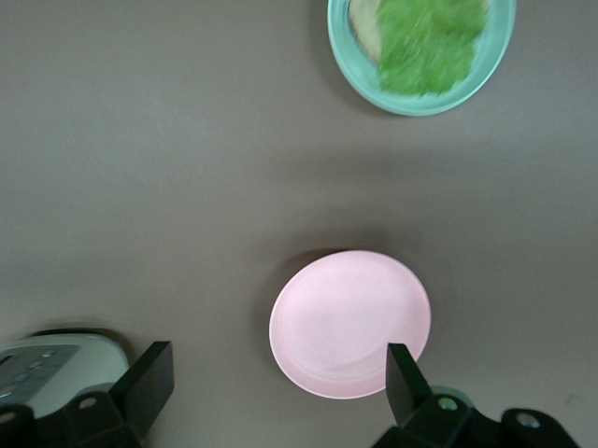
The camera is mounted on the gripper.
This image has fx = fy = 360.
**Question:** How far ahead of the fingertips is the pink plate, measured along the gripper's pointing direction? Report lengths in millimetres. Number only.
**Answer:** 290

